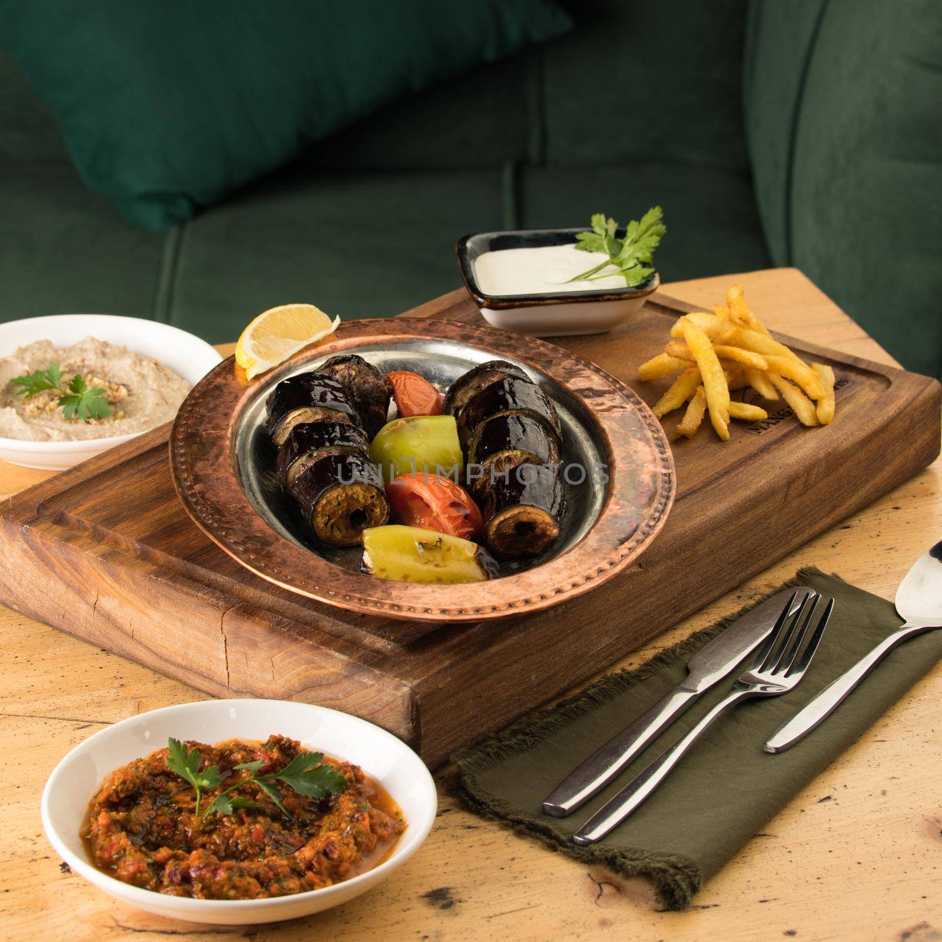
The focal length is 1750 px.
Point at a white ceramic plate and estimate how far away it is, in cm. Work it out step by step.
Pixel: (221, 728)
Edges: (42, 802), (433, 785)
Apparent size = √((433 − 42)² + (802 − 785)²) = 391 px
Physical size ≈ 15.9 cm
Depth = focal length × physical size / apparent size = 1750 × 15.9 / 391 = 71.2 cm
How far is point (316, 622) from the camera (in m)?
0.77
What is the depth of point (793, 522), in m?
0.91
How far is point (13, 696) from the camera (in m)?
0.81
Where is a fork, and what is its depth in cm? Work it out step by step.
Pixel: (752, 683)
Edges: (577, 843), (833, 604)
Apparent size = √((833 − 577)² + (843 − 604)²) = 350 px
Physical size ≈ 16.0 cm
Depth = focal length × physical size / apparent size = 1750 × 16.0 / 350 = 80.0 cm
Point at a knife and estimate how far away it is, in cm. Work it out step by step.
Pixel: (671, 705)
Edges: (549, 814), (806, 586)
Apparent size = √((806 − 549)² + (814 − 586)²) = 344 px
Physical size ≈ 15.3 cm
Depth = focal length × physical size / apparent size = 1750 × 15.3 / 344 = 77.8 cm
